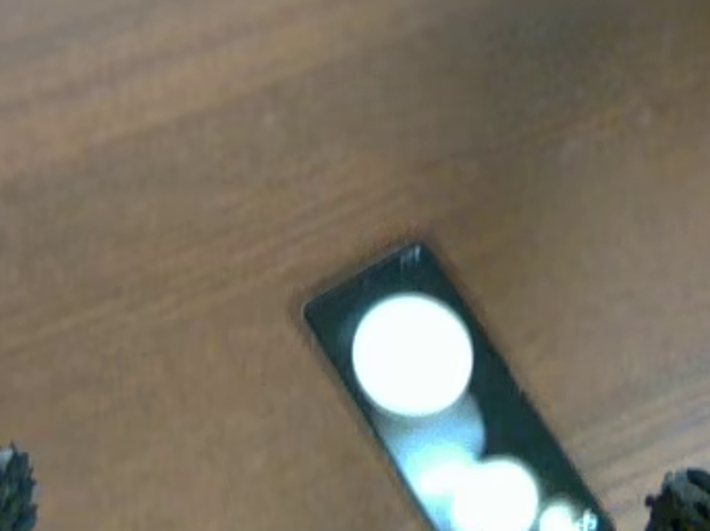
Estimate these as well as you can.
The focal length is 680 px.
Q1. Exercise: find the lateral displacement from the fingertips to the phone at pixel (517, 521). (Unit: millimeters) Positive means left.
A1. -71

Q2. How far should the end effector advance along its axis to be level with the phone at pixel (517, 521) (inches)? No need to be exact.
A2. 6

